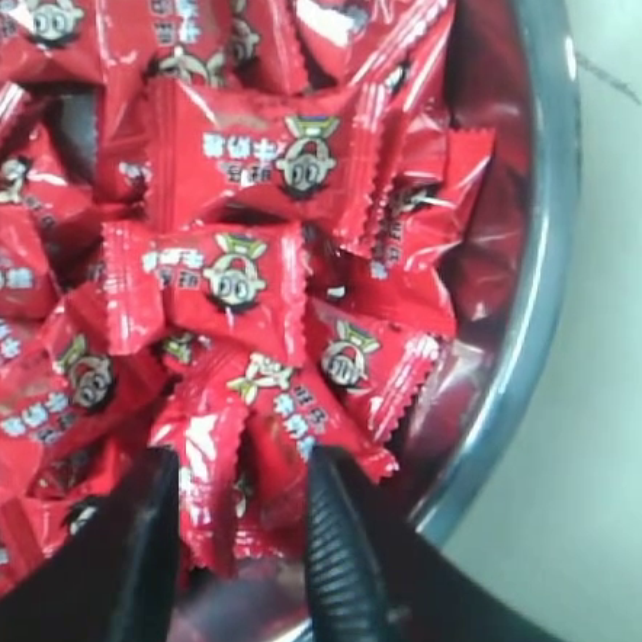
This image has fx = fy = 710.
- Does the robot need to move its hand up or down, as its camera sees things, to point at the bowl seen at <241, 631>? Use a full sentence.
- Seen from the hand camera, aiming at the bowl seen at <241, 631> calls for a shift down.
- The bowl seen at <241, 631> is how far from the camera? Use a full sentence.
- From the lens, the bowl seen at <241, 631> is about 6.2 inches away.
